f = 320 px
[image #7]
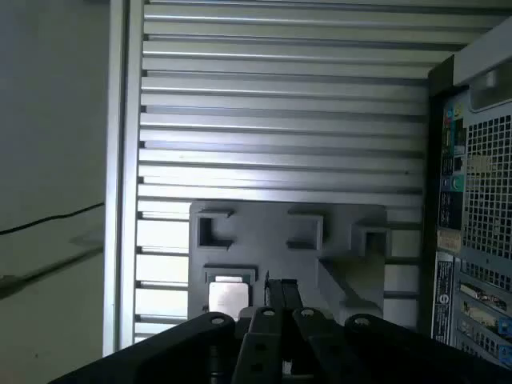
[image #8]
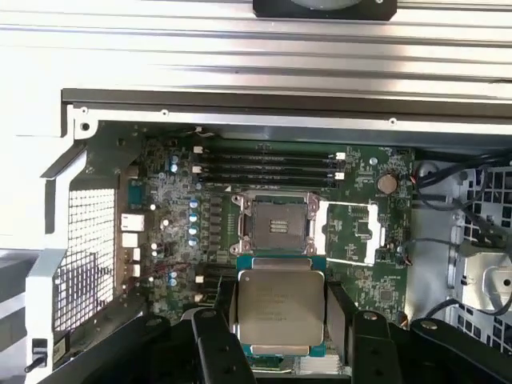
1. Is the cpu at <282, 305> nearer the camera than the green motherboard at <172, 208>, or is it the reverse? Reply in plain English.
The cpu sits closer.
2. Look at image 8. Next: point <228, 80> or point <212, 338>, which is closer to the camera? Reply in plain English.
That would be point <212, 338>.
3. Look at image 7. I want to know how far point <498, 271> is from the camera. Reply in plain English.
It's about 0.248 m away.
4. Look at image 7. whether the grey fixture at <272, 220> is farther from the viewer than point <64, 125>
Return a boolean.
False
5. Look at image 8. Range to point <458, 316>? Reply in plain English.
0.350 m or so.
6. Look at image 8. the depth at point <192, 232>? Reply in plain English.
That's 0.337 m.
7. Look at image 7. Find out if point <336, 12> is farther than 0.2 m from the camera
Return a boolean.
True
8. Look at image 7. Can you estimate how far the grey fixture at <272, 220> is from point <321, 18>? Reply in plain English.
Roughly 0.228 m.
